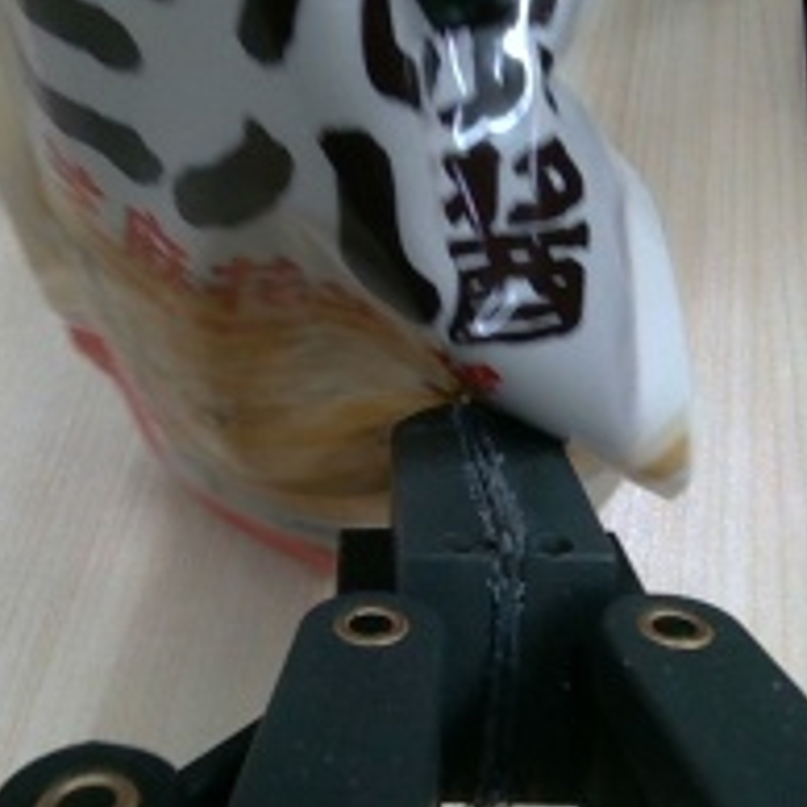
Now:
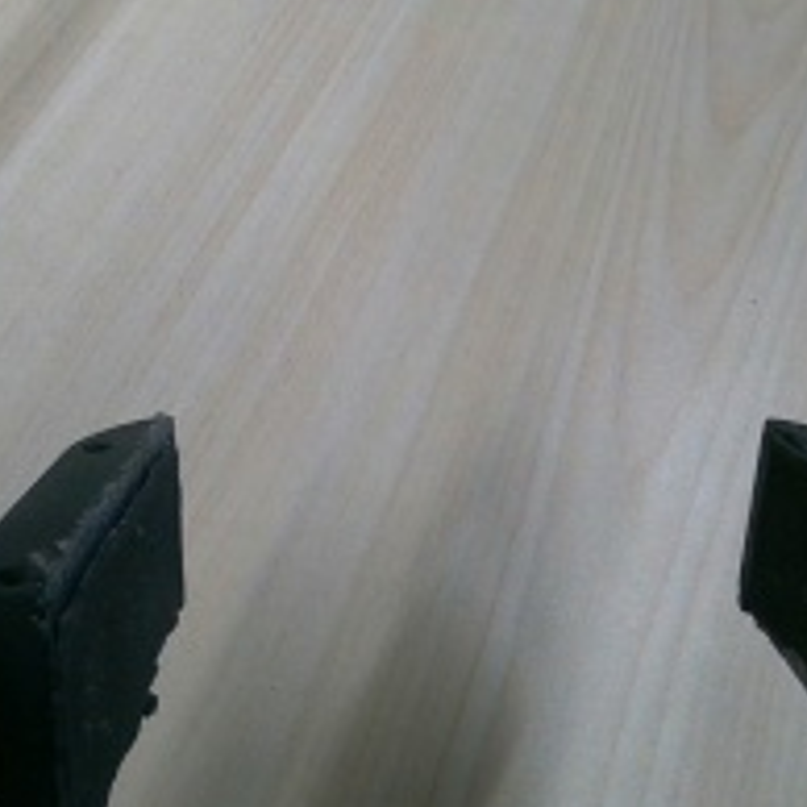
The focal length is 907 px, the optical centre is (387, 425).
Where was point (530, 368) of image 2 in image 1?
out of view
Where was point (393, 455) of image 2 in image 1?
out of view
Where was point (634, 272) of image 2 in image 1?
hidden
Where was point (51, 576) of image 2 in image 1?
on the gripper
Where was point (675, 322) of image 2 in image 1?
hidden
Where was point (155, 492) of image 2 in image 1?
on the gripper
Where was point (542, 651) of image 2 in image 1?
out of view
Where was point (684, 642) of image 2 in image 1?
out of view
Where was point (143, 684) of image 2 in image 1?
on the gripper
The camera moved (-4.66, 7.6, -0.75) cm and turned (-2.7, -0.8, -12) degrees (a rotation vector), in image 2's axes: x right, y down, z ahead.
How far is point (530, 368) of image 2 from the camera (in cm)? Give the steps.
Match in image 1: out of view, so can't triangulate
Depth ~ 16.0 cm
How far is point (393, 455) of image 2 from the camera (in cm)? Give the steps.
Match in image 1: out of view, so can't triangulate
Depth ~ 14.8 cm
